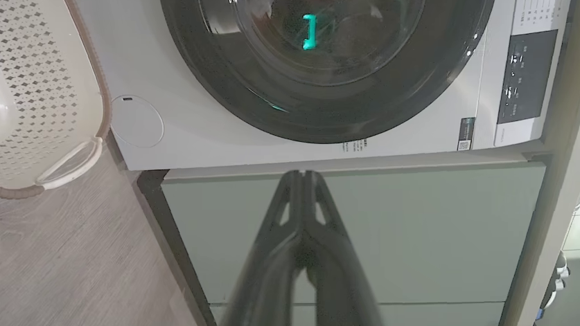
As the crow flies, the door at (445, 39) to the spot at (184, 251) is 74.3cm.
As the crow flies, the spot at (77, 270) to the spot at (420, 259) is 68.6cm.
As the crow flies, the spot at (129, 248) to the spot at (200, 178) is 23.8cm.
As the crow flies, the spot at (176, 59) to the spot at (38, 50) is 19.3cm.
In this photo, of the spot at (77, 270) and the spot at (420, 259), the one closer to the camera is the spot at (77, 270).
